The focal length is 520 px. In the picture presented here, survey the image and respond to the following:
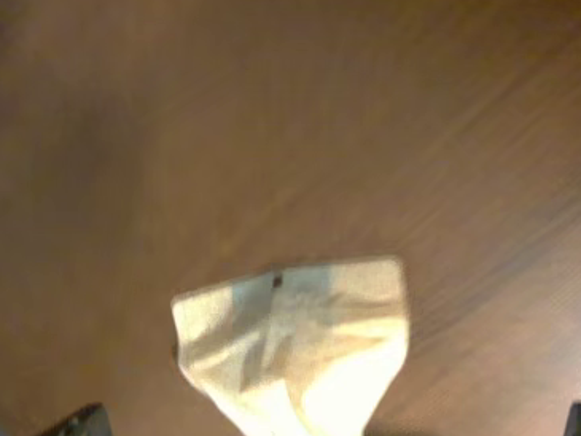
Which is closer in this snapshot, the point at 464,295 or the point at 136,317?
the point at 464,295

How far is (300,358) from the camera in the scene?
0.934 ft

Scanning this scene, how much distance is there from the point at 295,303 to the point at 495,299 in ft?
0.41

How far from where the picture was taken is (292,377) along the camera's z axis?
280mm

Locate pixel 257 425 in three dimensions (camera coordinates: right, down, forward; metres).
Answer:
(-0.020, 0.128, 0.316)

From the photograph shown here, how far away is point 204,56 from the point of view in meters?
0.36

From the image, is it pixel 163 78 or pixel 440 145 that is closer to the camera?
pixel 440 145

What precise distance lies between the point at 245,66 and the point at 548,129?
19.8cm

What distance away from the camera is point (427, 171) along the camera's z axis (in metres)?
0.32

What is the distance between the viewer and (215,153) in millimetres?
352

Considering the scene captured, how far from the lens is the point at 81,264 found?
37.0 centimetres

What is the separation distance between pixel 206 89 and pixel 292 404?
0.689ft

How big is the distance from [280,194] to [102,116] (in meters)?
0.14

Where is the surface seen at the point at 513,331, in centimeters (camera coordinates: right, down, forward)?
(13.9, 7.1, 30.7)

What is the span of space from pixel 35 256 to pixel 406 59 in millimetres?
286

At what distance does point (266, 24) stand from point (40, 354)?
27.4cm

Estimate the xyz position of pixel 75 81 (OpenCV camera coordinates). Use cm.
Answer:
(-14.7, -9.3, 37.6)

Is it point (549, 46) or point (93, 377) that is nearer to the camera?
point (549, 46)

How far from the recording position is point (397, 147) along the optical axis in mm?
327

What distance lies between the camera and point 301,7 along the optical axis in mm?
344

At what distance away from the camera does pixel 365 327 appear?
29.5 cm
